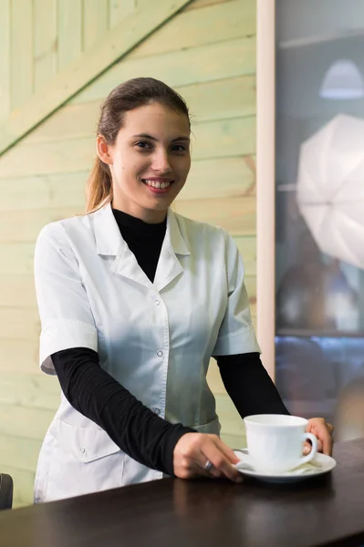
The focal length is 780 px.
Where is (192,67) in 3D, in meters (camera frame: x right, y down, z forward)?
(0.04, -0.74, 2.82)

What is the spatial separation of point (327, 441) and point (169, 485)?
0.33 m

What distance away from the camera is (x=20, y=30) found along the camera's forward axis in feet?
10.9

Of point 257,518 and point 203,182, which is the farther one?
point 203,182

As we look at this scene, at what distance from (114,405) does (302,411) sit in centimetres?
111

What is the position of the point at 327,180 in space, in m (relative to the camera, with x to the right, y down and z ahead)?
(0.42, -0.27, 2.28)

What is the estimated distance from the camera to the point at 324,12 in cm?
229

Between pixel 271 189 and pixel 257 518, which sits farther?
pixel 271 189

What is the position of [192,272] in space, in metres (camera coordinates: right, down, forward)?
(0.02, 0.00, 1.73)

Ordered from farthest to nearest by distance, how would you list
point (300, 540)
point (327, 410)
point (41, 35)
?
point (41, 35) → point (327, 410) → point (300, 540)

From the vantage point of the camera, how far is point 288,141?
2340 millimetres

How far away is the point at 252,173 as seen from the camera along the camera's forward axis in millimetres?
2686

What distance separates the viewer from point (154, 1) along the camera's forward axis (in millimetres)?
2908

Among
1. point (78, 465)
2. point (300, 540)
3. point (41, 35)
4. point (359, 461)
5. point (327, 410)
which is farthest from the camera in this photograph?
point (41, 35)

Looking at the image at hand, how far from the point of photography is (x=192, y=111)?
280 cm

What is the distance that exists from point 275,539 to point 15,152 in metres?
2.64

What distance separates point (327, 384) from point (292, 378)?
0.11 m

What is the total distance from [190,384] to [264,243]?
75 centimetres

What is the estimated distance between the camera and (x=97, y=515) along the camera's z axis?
3.36ft

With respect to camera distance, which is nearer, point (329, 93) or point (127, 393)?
point (127, 393)

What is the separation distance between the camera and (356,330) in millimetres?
2244

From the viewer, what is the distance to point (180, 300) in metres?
1.67

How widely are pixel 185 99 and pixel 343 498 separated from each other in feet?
6.45
